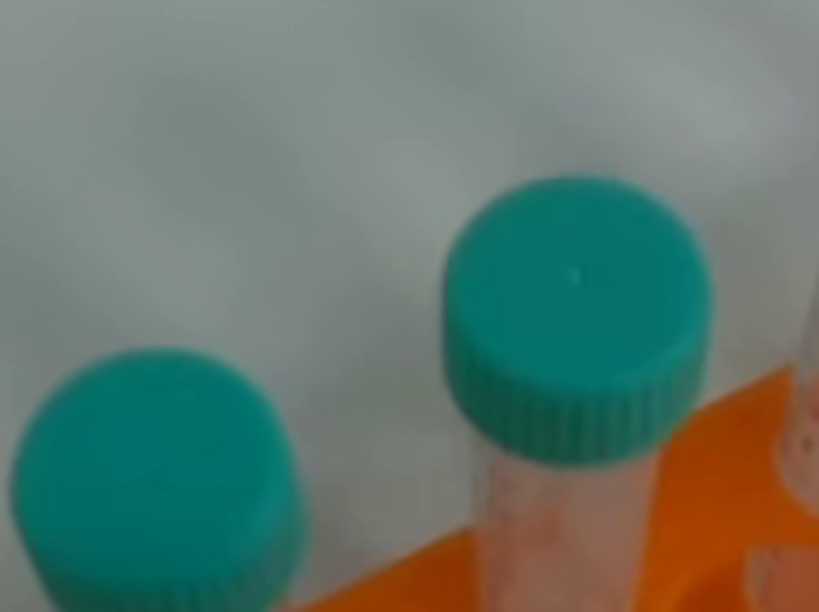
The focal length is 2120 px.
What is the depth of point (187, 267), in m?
0.300
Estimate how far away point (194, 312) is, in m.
0.296
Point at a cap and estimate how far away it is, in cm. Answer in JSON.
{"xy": [582, 299], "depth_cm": 14.9}
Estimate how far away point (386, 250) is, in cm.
30.1
